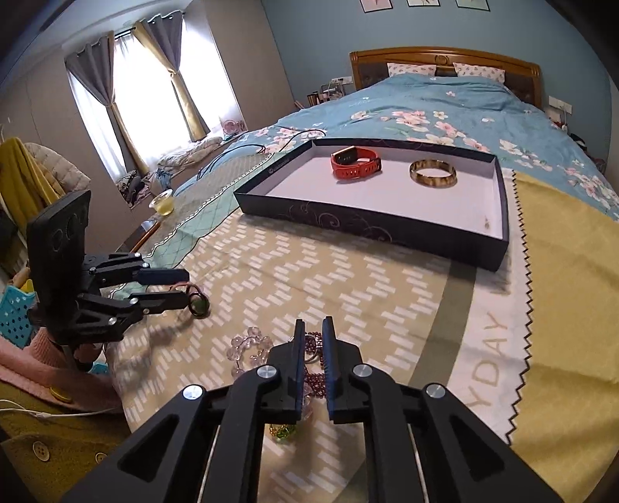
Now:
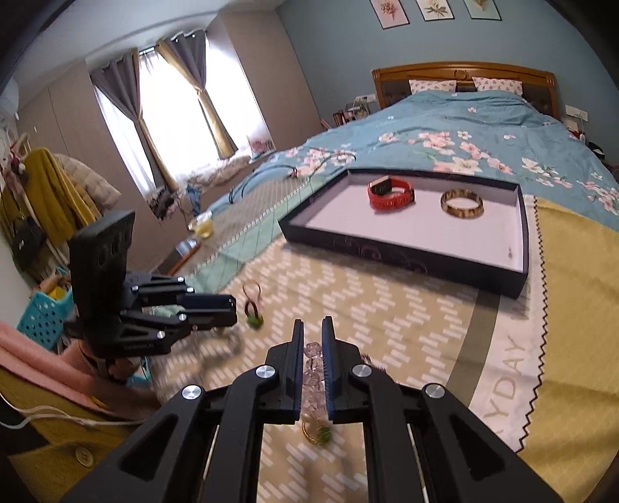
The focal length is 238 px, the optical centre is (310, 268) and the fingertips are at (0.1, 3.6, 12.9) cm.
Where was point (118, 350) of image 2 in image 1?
[75, 336]
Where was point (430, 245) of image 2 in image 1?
[396, 211]
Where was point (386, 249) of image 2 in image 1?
[345, 215]
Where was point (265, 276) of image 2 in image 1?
[218, 250]
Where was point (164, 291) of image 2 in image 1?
[120, 269]
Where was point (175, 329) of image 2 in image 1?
[127, 314]
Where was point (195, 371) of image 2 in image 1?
[145, 353]
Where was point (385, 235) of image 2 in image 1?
[346, 201]
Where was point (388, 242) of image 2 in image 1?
[348, 207]
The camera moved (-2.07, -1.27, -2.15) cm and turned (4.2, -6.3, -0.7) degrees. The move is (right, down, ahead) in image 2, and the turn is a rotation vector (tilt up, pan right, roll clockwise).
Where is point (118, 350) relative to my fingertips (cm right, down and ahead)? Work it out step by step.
Match in image 1: (75, 336)
Lens distortion: too large to triangulate
Depth ≈ 13.3 cm
Right of the camera ≈ -15.2 cm
Down from the camera ≈ 6.5 cm
From the fingertips = (right, down, depth) − fingertips = (-15.2, 6.5, 13.3) − (0.1, 3.6, 12.9) = (-15.3, 2.9, 0.4) cm
Between the fingers? no
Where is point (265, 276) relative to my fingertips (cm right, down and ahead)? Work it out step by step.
Match in image 1: (218, 250)
Lens distortion: too large to triangulate
Depth ≈ 29.1 cm
Right of the camera ≈ -5.6 cm
Down from the camera ≈ 1.1 cm
From the fingertips = (right, down, depth) − fingertips = (-5.6, 1.1, 29.1) − (0.1, 3.6, 12.9) = (-5.7, -2.5, 16.2) cm
Between the fingers? no
